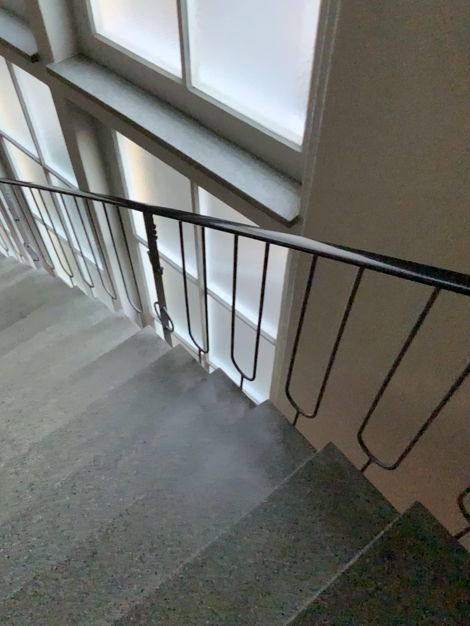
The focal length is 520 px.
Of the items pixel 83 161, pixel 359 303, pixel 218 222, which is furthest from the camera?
pixel 83 161

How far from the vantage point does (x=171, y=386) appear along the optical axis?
95.2 inches

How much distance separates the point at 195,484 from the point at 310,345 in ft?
2.43

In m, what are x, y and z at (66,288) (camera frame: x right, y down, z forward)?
(-1.27, -0.14, 3.92)

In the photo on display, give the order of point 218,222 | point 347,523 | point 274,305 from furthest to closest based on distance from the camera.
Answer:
point 274,305 → point 218,222 → point 347,523

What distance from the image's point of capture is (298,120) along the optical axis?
5.94 ft

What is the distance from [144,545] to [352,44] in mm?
1583

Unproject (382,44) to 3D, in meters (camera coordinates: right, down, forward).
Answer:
(0.34, -0.60, 1.19)

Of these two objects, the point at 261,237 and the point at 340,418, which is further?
the point at 340,418

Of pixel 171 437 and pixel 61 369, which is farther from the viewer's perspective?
pixel 61 369

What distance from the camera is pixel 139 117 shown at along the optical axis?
2.24 m

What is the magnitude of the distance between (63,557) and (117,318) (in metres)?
1.71

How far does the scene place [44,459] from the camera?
220 centimetres

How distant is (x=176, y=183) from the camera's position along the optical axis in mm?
2850

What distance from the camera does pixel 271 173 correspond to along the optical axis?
2035 millimetres

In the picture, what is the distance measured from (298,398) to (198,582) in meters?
1.14

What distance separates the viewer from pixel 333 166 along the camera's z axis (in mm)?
1517

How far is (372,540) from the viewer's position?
1.41 metres

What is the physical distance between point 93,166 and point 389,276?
2117 millimetres

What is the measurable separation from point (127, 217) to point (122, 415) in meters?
1.33

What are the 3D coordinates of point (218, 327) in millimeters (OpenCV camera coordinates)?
(-97, 128, 3135)

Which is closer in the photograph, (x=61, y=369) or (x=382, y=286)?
(x=382, y=286)

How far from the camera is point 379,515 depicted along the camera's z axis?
1558 mm
